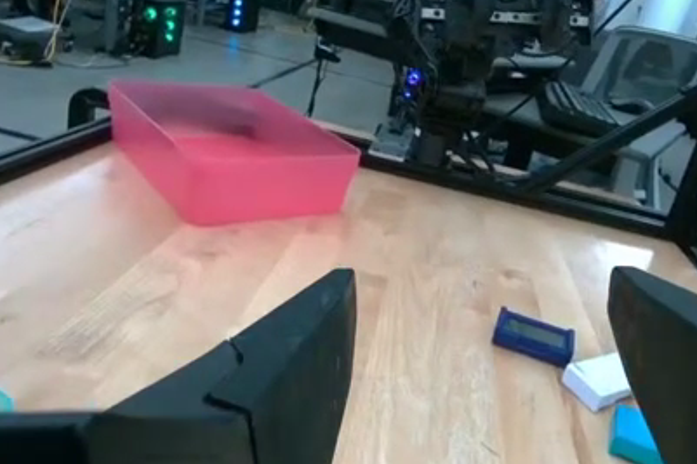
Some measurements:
With respect to the gripper, is the blue block at (630,440) located on the left or on the right?
Right.

What's the z-distance of the blue block at (630,440) from the camera?
35.1 centimeters.

How far vertically does the blue block at (630,440) sit from the gripper's forward line, in the gripper's own frame?
Down 21.3 centimeters.

